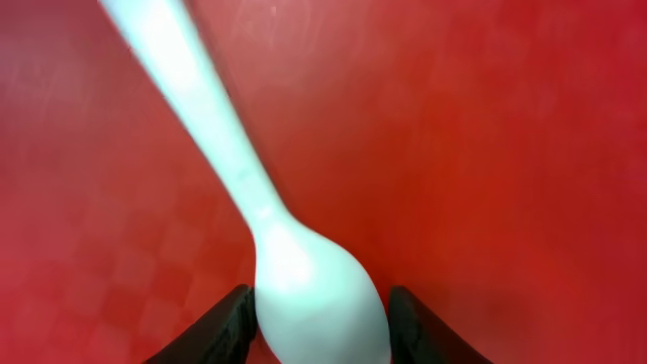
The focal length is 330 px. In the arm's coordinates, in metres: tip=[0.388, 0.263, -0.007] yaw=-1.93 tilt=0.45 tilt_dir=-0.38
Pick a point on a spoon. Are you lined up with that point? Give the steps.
Spoon: at (303, 283)
Where the gripper would land: (319, 301)
Gap right in the image ≈ -0.004 m
Gap up in the image ≈ 0.006 m
Image right, in the arm's axes = (cos(yaw), sin(yaw)) = (cos(-1.93), sin(-1.93)) = (-0.352, -0.936)
Image up, in the arm's axes = (-sin(yaw), cos(yaw)) = (0.936, -0.352)
Move = gap right × image right + gap up × image up = -0.004 × (-0.352, -0.936) + 0.006 × (0.936, -0.352) = (0.007, 0.002) m
Goal = tip + move = (0.388, 0.263) + (0.007, 0.002) = (0.395, 0.265) m
Length of the move = √(0.007² + 0.002²) = 0.007 m
Lined up (within 0.02 m)? 0.007 < 0.02, so yes
